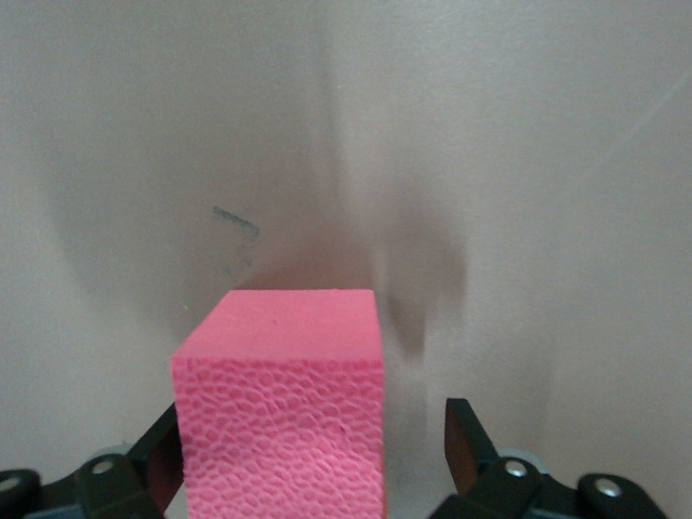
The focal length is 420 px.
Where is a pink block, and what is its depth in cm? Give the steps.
Location: (279, 372)
Opposite edges: (177, 406), (382, 403)
Span in the image = √((382 − 177)² + (406 − 403)²) = 205 px
Physical span ≈ 5.8 cm
Distance = focal length × physical span ÷ span in the image = 420 × 5.8 ÷ 205 = 11.9 cm
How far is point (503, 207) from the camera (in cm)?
16.1
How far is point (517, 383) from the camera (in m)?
0.179
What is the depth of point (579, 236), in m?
0.163
